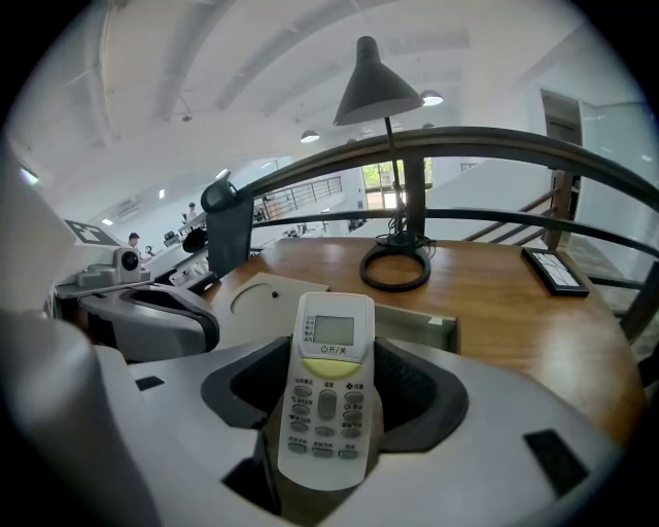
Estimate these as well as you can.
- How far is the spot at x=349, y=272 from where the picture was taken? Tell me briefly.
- It's roughly 341 mm from the lens.
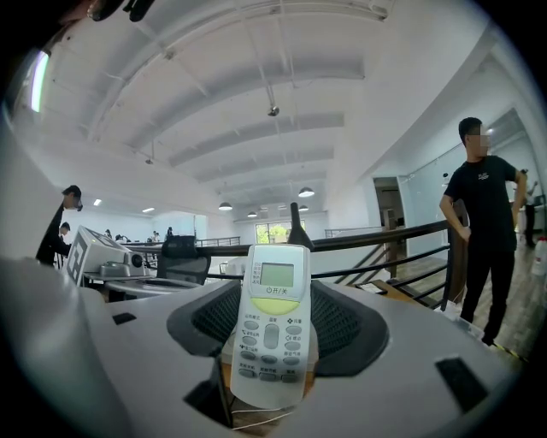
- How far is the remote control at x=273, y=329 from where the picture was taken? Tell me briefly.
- It's roughly 70 mm from the lens.
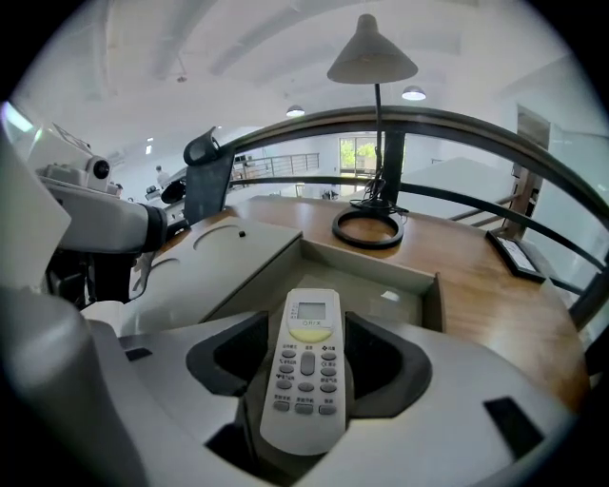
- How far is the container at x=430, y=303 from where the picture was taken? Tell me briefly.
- It's roughly 113 mm from the lens.
